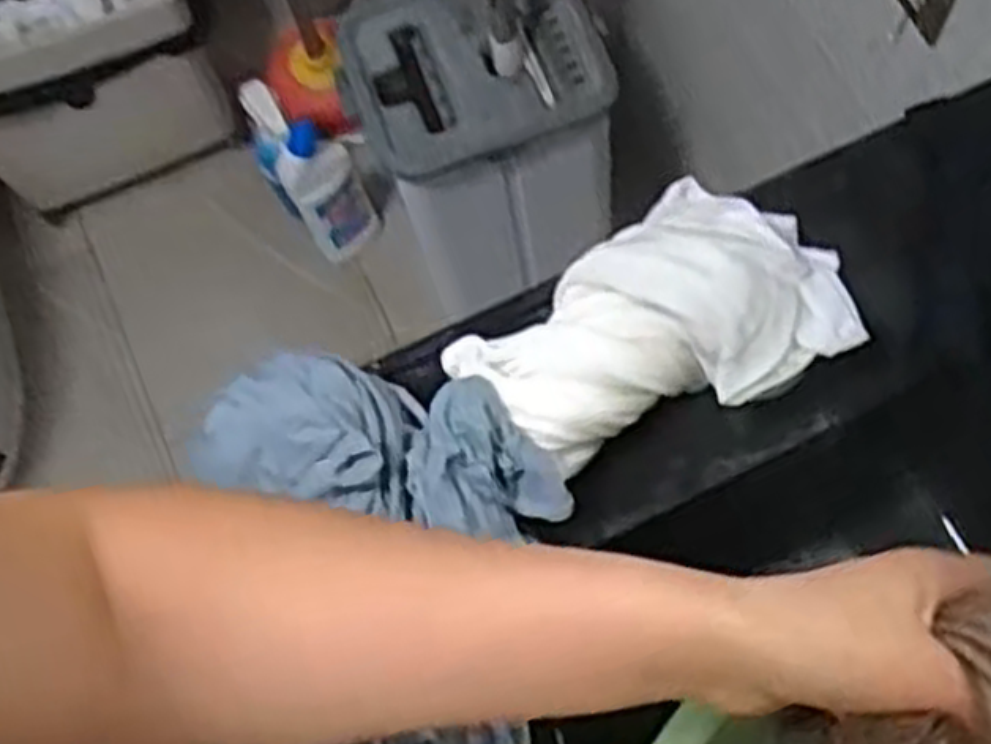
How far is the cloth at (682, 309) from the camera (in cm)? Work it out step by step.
Edges: (514, 426), (797, 222)
True span ~ 16.6 cm
Span in the image = sqrt((797 - 514)**2 + (426 - 222)**2) = 349 px
Focal length ~ 1220 px
Depth = focal length * true span / span in the image = 1220 * 16.6 / 349 = 58.0 cm
